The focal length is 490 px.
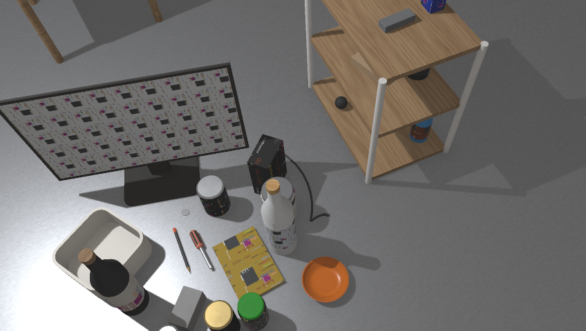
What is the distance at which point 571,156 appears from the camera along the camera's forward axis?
1.397 metres

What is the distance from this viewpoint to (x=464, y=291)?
1.203 meters

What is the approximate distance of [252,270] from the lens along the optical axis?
125.3cm

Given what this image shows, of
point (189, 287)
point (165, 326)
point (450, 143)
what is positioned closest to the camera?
point (165, 326)

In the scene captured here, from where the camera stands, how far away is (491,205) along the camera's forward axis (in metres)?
1.327

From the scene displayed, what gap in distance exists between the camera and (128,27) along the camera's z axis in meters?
1.806

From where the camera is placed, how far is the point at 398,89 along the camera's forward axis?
1286mm

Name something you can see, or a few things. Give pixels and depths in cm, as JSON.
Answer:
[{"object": "monitor", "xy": [135, 129], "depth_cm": 123.5}, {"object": "box", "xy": [267, 161], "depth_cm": 125.0}, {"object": "bottle", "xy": [278, 220], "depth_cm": 111.9}, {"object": "can", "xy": [213, 195], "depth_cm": 126.5}]

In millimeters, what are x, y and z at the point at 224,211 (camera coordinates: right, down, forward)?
(-188, 127, 1344)

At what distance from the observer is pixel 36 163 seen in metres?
1.490

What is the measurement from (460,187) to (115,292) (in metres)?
0.935

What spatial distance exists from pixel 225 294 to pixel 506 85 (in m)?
1.084

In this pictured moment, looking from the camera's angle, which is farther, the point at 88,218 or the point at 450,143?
the point at 450,143

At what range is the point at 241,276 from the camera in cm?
124.7

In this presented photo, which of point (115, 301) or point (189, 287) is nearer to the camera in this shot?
point (115, 301)

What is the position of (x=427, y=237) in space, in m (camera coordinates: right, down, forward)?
(0.355, 0.191, 1.286)

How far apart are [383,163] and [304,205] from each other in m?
0.259

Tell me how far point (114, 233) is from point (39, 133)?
0.332m
